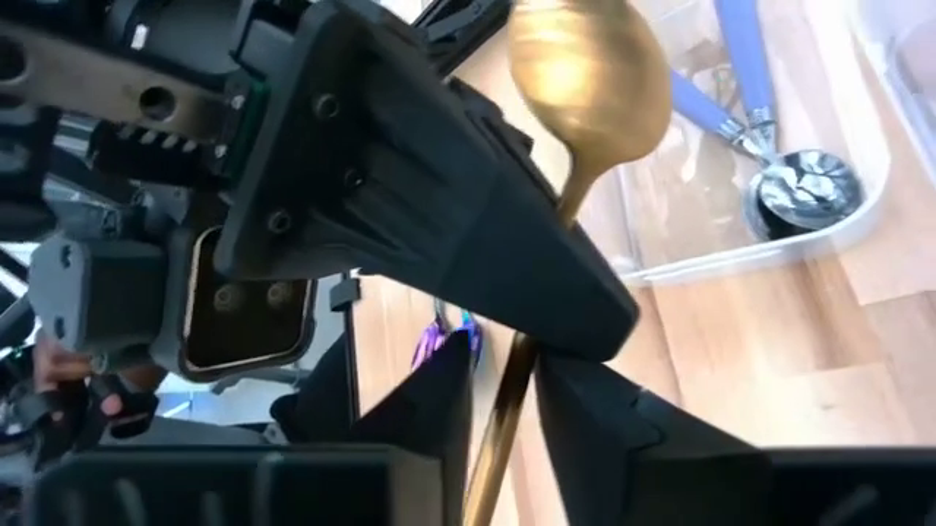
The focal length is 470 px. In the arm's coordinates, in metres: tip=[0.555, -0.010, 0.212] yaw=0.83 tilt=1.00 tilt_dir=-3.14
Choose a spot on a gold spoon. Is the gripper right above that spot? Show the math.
Gold spoon: pixel (590, 70)
Going straight down, the gripper lands at: (775, 384)
Offset right in the picture ≈ 0.033 m, after correcting for the viewing angle (in raw pixels, the point is left of the landing spot)
Offset up in the picture ≈ 0.050 m
Picture right, in the arm's axes = (cos(yaw), sin(yaw)) = (cos(0.83), sin(0.83)) = (0.675, 0.738)
Picture up, in the arm's axes = (-sin(yaw), cos(yaw)) = (-0.738, 0.675)
Move = offset right × picture right + offset up × picture up = 0.033 × (0.675, 0.738) + 0.050 × (-0.738, 0.675) = (-0.015, 0.058) m
New position = tip + move = (0.555, -0.010) + (-0.015, 0.058) = (0.540, 0.048) m
Distance to move = √((-0.015)² + 0.058²) = 0.060 m
Lined up (within 0.02 m)? 0.060 ≥ 0.02, so no
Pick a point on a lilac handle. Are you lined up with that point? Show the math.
Lilac handle: pixel (752, 67)
Going straight down, the gripper lands at: (775, 384)
Offset right in the picture ≈ 0.023 m, after correcting for the viewing angle (in raw pixels, the point is left of the landing spot)
Offset up in the picture ≈ 0.178 m
Picture right, in the arm's axes = (cos(yaw), sin(yaw)) = (cos(0.83), sin(0.83)) = (0.675, 0.738)
Picture up, in the arm's axes = (-sin(yaw), cos(yaw)) = (-0.738, 0.675)
Move = offset right × picture right + offset up × picture up = 0.023 × (0.675, 0.738) + 0.178 × (-0.738, 0.675) = (-0.116, 0.137) m
New position = tip + move = (0.555, -0.010) + (-0.116, 0.137) = (0.439, 0.127) m
Distance to move = √((-0.116)² + 0.137²) = 0.180 m
Lined up (within 0.02 m)? 0.180 ≥ 0.02, so no
